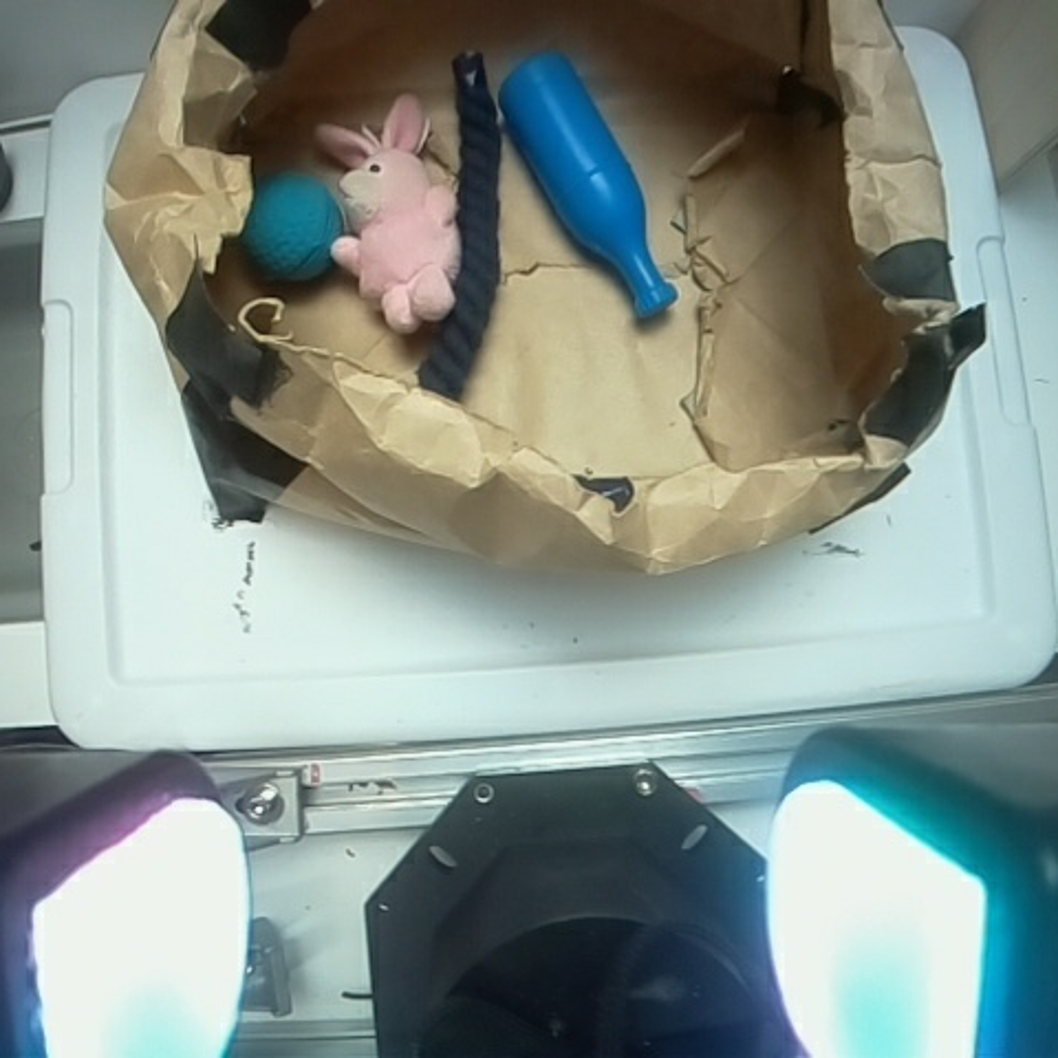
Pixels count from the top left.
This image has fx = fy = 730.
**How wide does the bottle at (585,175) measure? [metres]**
0.034 m

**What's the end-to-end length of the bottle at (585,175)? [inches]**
4.5 in

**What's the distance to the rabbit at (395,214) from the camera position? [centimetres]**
26.7 cm

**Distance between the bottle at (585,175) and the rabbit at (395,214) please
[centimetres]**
7.5 cm

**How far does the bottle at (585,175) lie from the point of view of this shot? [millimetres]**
277 mm

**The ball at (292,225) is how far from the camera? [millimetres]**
267 mm

